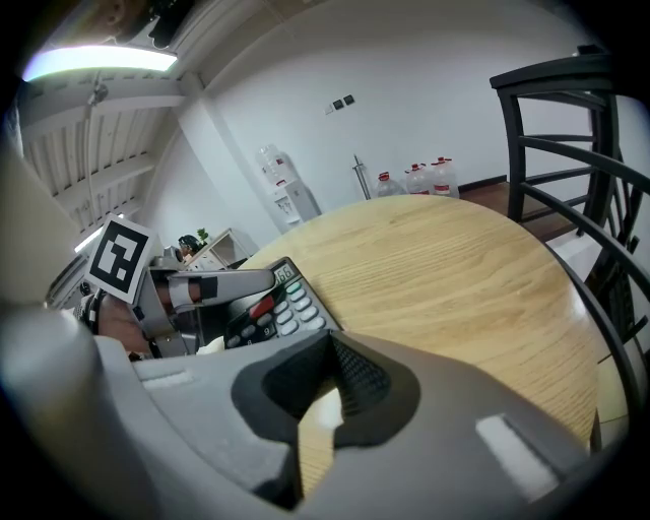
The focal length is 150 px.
If I'm looking through this camera, how far away is the spot at pixel (465, 253)? Round it. -> I'd say 5 in.
10 in: is the spot at pixel (405, 231) farther than that from the camera? Write 1 for yes and 0 for no. -> 0
Compute the depth of the spot at pixel (301, 173) in camera coordinates. Round it. -> It's roughly 63 in from the lens.
does the spot at pixel (383, 316) exceed 7.2 in in distance from the camera
Write 1 for yes and 0 for no. -> 0
Quick check: how far is the spot at pixel (411, 320) from the spot at pixel (301, 173)? Round it. -> Straight line: 72 in.
Would the spot at pixel (285, 219) be farther from the viewpoint than the spot at pixel (223, 237)? Write 1 for yes and 0 for no. -> 0
How far off is the spot at pixel (411, 320) from whoever took this picture? Round it. -> Around 4 in.
Calculate the distance from the spot at pixel (405, 231) to the spot at pixel (285, 219). Round it. -> About 66 in.
